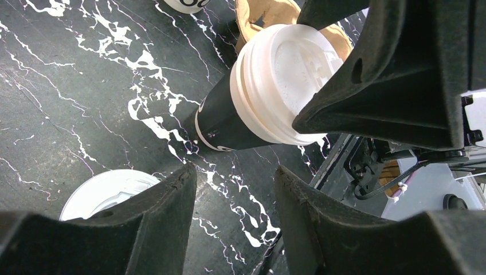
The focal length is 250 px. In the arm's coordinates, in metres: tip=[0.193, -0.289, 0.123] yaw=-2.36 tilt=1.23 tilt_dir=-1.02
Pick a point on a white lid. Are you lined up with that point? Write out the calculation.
White lid: pixel (117, 184)
Going straight down, the gripper lands at: (173, 185)
Error right in the picture: about -0.052 m
Error up in the picture: about -0.004 m
Picture right, in the arm's axes = (cos(yaw), sin(yaw)) = (cos(-2.36), sin(-2.36)) = (-0.710, -0.704)
Picture up, in the arm's axes = (-sin(yaw), cos(yaw)) = (0.704, -0.710)
Move = error right * picture right + error up * picture up = -0.052 * (-0.710, -0.704) + (-0.004) * (0.704, -0.710) = (0.034, 0.039) m
Target = tip + move = (0.193, -0.289) + (0.034, 0.039) = (0.227, -0.250) m
Length of the move = sqrt(0.034^2 + 0.039^2) = 0.052 m
Lined up (within 0.02 m)? 0.052 >= 0.02, so no
